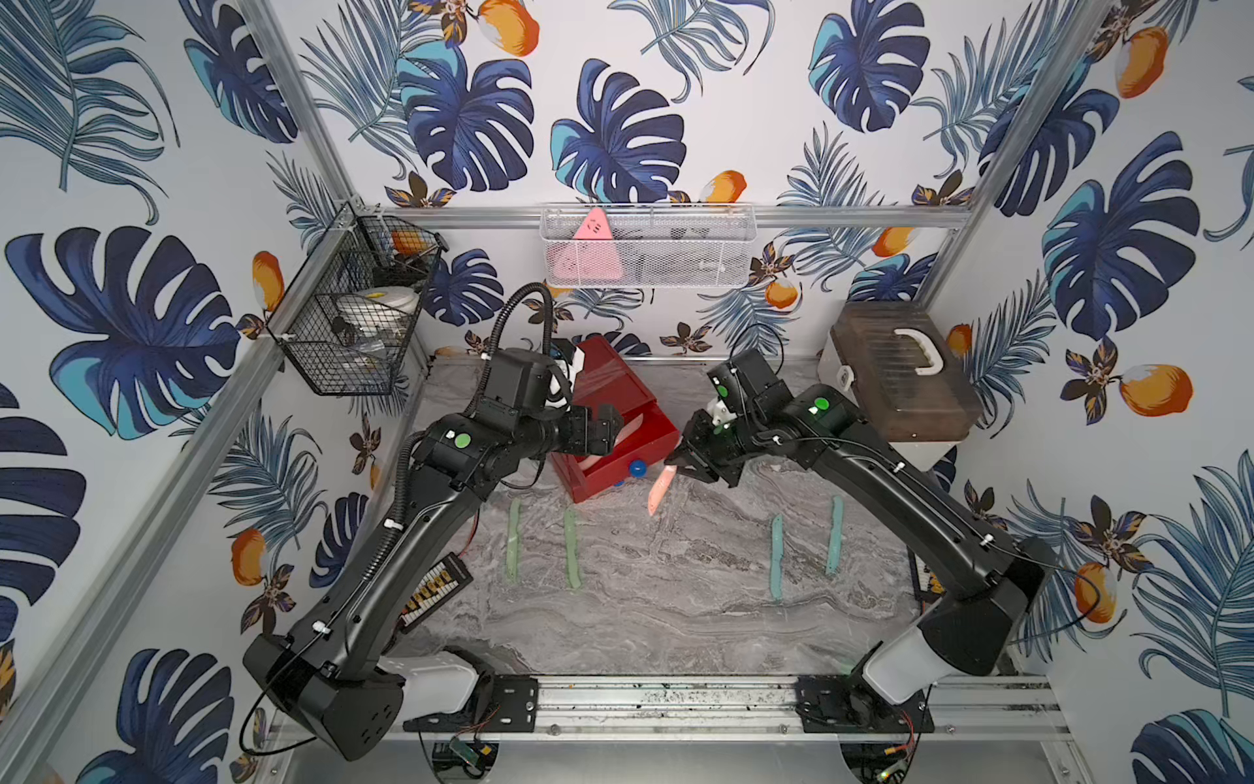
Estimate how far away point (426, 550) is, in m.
0.442
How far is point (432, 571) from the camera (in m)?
0.887
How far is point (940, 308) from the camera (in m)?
1.093
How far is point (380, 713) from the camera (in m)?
0.437
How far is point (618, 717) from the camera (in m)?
0.754
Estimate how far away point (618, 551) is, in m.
0.926
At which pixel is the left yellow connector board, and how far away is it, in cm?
(462, 576), 87.6 cm
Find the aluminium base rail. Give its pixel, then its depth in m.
(571, 708), 0.772 m
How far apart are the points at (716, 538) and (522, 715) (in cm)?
44.2
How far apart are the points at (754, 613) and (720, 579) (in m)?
0.080
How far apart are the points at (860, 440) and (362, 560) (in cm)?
47.9
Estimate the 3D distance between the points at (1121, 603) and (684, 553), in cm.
62.1
